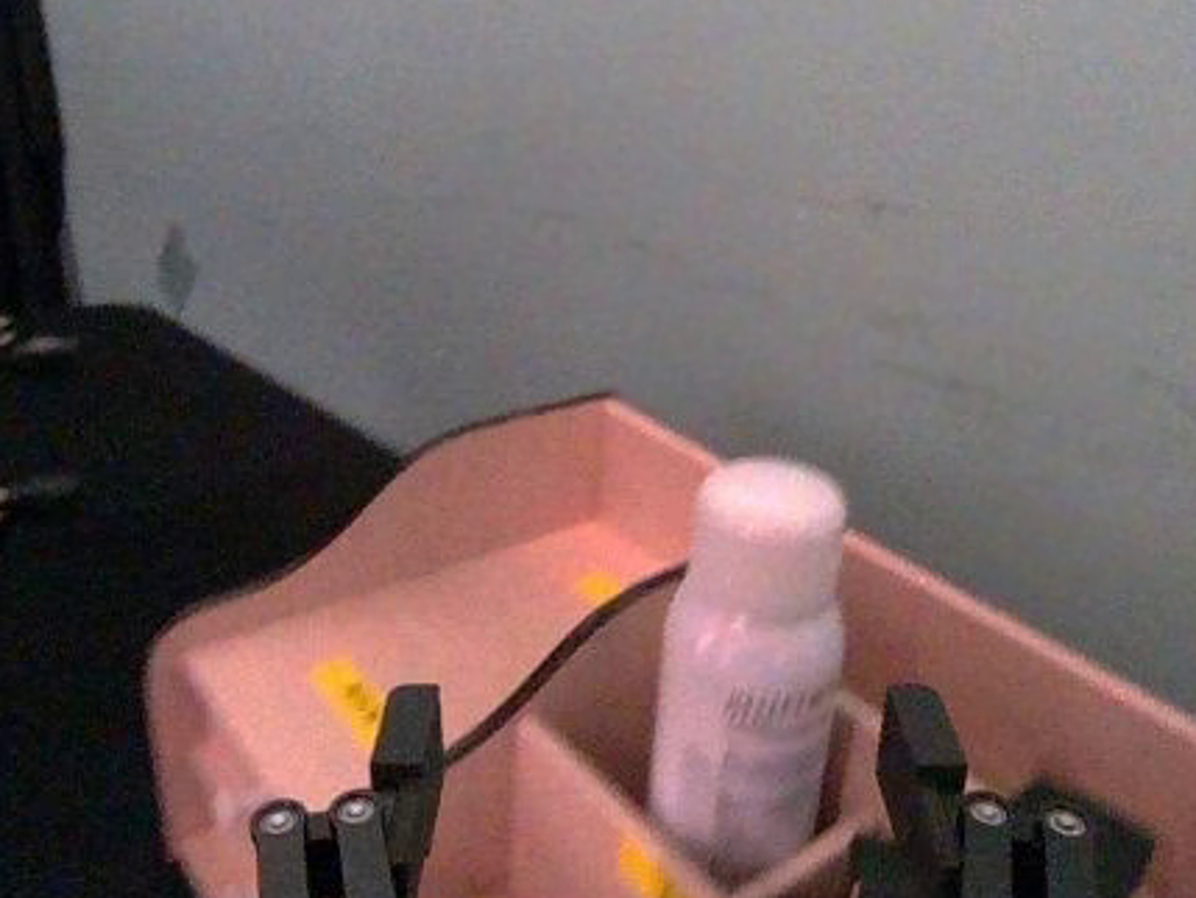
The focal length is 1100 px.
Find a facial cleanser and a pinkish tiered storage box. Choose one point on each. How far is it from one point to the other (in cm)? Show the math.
Facial cleanser: pixel (756, 665), depth ≈ 25.3 cm
Pinkish tiered storage box: pixel (400, 653), depth ≈ 36.6 cm
Offset across the image ≈ 10.7 cm
Depth offset = 36.6 - 25.3 = 11.3 cm
Distance = √(offset across the image² + depth offset²) = √(10.7² + 11.3²) = 15.6 cm
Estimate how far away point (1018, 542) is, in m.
0.41
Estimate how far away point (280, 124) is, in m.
0.71
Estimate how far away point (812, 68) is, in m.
0.42
